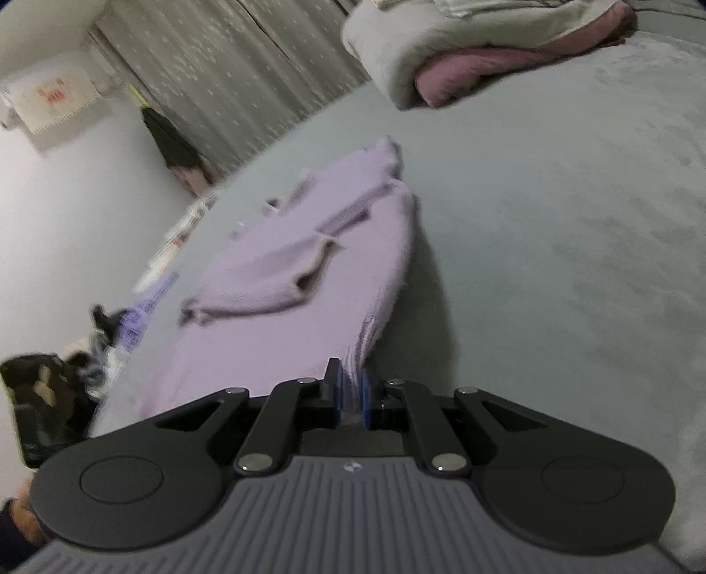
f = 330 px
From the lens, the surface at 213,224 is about 1.0 m away.
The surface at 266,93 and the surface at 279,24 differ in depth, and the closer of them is the surface at 279,24.
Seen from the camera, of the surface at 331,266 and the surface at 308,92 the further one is the surface at 308,92.
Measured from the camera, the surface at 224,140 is 2.5 m away.
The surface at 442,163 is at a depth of 0.4 m.
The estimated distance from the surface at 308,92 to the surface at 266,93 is 0.3 m.
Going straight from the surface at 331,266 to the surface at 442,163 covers 0.2 m.
